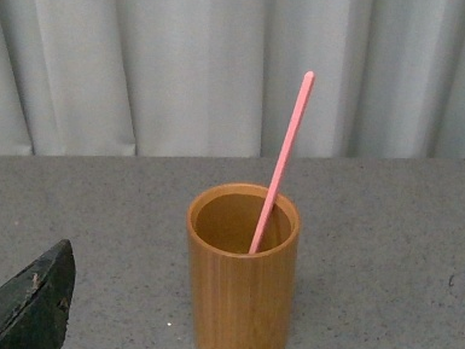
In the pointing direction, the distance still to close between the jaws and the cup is 16 centimetres.
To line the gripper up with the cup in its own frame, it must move 18 centimetres down.
